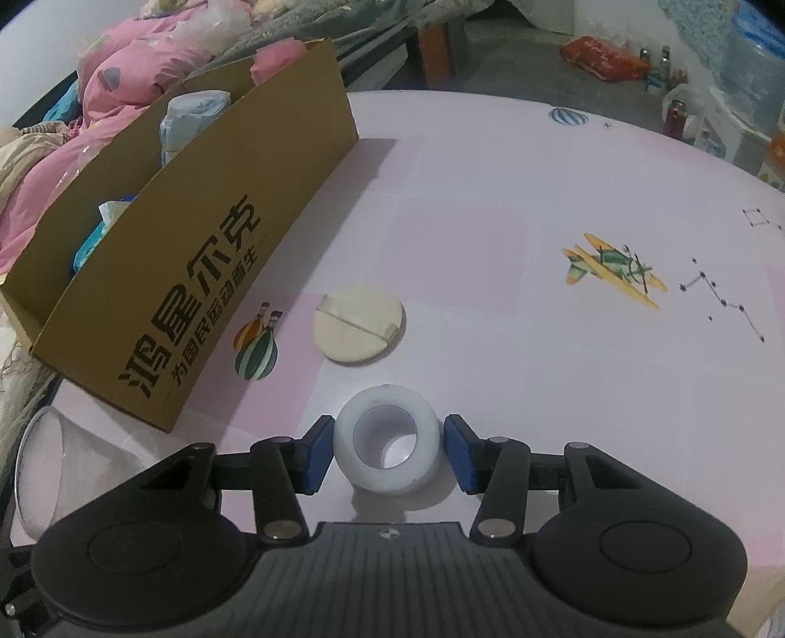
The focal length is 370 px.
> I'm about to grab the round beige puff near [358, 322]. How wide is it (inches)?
Approx. 2.0 inches
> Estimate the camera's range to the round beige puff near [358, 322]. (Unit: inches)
Approx. 8.0 inches
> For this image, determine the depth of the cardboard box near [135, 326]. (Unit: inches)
Approx. 6.3 inches
